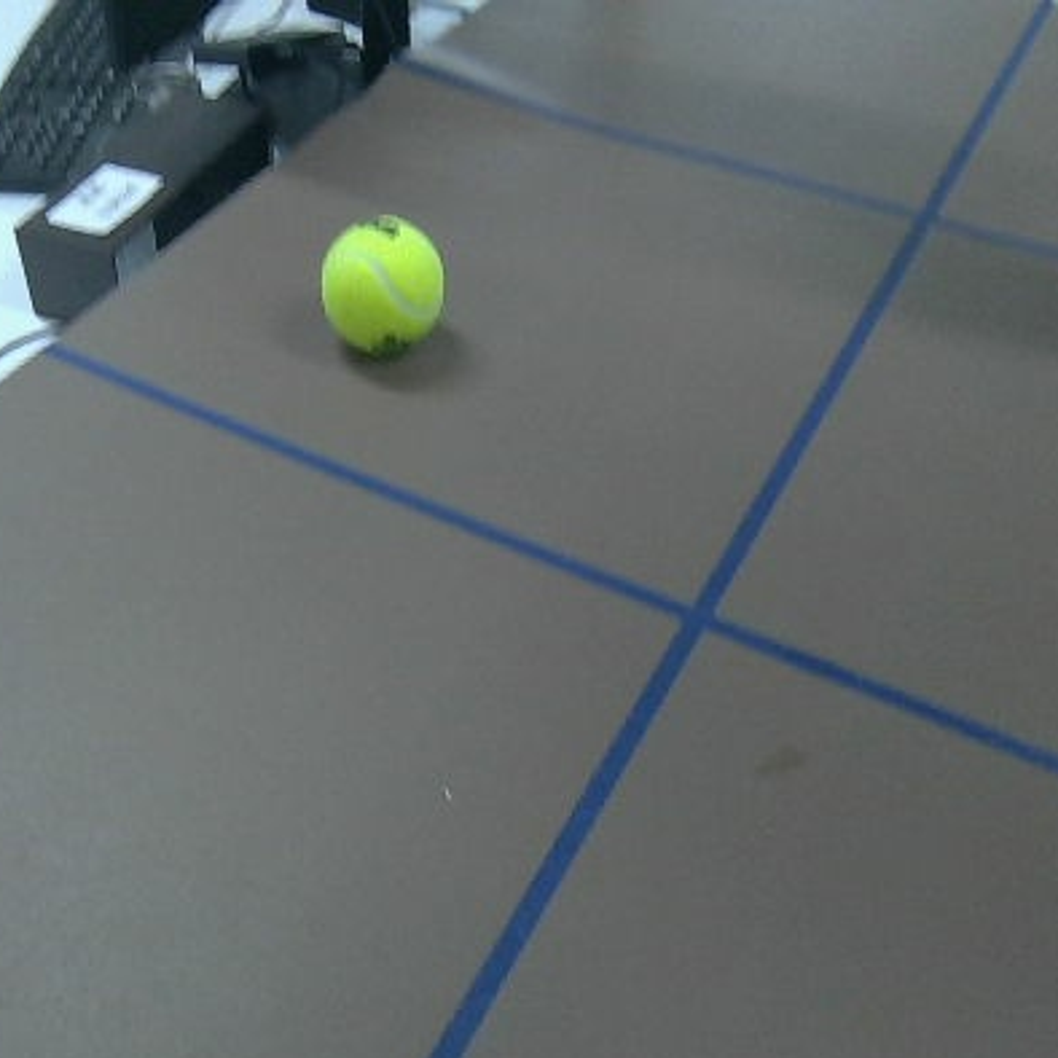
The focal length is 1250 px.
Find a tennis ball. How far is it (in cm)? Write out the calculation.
Position in the image: (379, 267)
Edge pixels: (350, 230), (417, 343)
Apparent size = sqrt((417 - 350)**2 + (343 - 230)**2) = 131 px
True size ~ 8.1 cm
Depth = focal length * true size / apparent size = 1250 * 8.1 / 131 = 77.3 cm
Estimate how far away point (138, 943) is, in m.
0.52
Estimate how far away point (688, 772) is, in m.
0.59
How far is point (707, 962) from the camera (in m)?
0.52
